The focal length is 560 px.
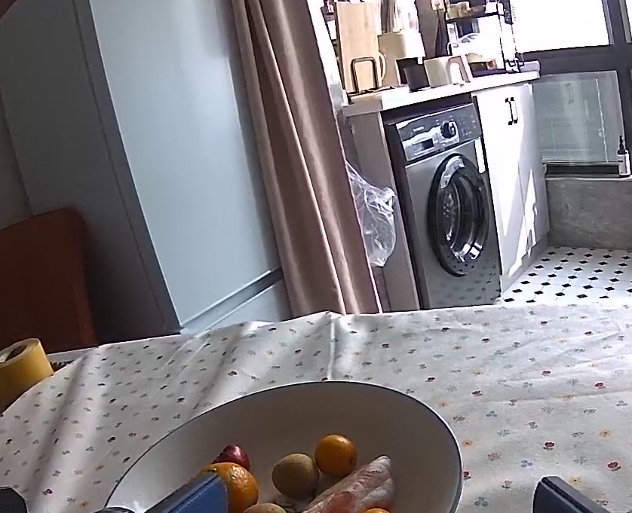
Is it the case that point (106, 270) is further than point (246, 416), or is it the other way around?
point (106, 270)

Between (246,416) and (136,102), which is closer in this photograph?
(246,416)

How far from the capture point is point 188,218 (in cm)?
115.2

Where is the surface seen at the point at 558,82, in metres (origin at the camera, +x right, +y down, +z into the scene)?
(1.183, -0.920, 2.565)

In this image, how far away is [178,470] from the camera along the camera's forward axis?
33.4cm

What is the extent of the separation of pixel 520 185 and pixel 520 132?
0.251 m

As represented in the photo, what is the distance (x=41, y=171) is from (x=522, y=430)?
128.1 centimetres

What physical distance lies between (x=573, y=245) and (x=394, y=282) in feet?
4.615

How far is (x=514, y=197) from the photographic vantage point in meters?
2.340

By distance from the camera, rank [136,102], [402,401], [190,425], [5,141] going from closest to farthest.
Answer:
[402,401]
[190,425]
[136,102]
[5,141]

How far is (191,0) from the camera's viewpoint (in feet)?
3.727

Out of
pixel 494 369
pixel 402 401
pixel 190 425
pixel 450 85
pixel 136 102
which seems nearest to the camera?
pixel 402 401

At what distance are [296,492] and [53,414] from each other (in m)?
0.329

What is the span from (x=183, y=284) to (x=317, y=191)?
0.401 metres

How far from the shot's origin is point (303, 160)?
129.2cm

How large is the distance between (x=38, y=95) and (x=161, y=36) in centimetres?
33.4

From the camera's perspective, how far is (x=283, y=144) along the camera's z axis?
1290 mm

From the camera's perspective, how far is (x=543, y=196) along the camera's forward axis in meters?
2.628

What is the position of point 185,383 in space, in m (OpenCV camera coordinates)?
(-0.123, 0.116, 0.508)

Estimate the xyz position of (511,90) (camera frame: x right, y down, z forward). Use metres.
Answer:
(0.845, -0.766, 2.337)

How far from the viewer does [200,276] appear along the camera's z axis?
3.848 feet

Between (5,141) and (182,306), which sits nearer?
(182,306)

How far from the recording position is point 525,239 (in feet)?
7.993
